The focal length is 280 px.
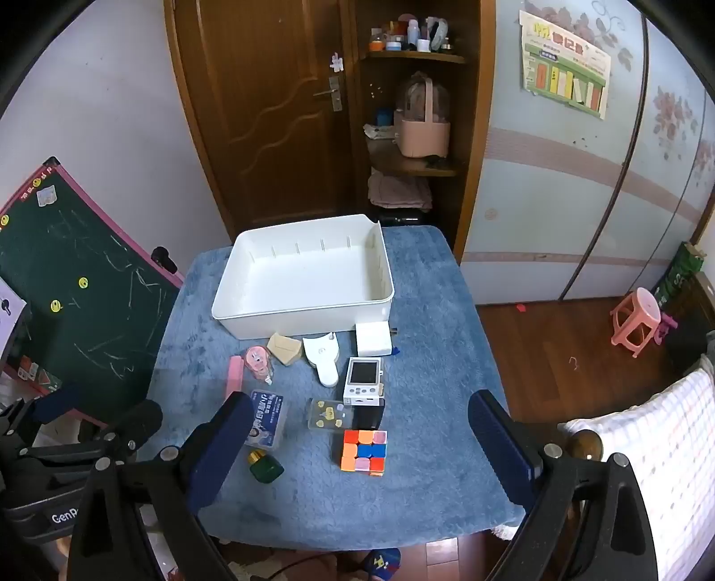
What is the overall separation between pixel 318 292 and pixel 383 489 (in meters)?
0.375

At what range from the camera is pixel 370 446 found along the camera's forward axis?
1.031ft

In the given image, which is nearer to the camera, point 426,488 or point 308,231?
point 426,488

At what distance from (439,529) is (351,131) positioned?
58.04 inches

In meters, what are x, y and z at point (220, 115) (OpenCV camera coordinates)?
(-0.713, -1.014, 0.987)

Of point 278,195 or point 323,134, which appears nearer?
point 323,134

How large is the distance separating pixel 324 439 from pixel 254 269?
0.413 meters

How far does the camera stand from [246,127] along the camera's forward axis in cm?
107.0

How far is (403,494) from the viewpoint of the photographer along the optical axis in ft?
1.033

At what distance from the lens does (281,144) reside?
46.55 inches

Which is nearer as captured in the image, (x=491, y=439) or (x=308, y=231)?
(x=491, y=439)

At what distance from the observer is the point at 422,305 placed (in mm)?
506

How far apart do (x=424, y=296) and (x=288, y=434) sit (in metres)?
0.345

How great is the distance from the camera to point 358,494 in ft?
1.049

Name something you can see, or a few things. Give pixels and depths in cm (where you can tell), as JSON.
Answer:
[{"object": "colour cube", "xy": [364, 452], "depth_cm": 31.0}, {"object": "pink stool", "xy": [635, 320]}, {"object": "empty white bin", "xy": [309, 320], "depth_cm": 43.8}, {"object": "wooden door", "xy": [268, 103], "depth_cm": 98.8}, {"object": "blue fluffy table cover", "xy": [429, 358], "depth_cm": 44.1}, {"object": "checked cloth", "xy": [662, 447]}]

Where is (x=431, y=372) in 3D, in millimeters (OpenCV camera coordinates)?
(110, 91, 425)

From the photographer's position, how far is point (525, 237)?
963 mm

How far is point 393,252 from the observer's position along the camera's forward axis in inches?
23.57
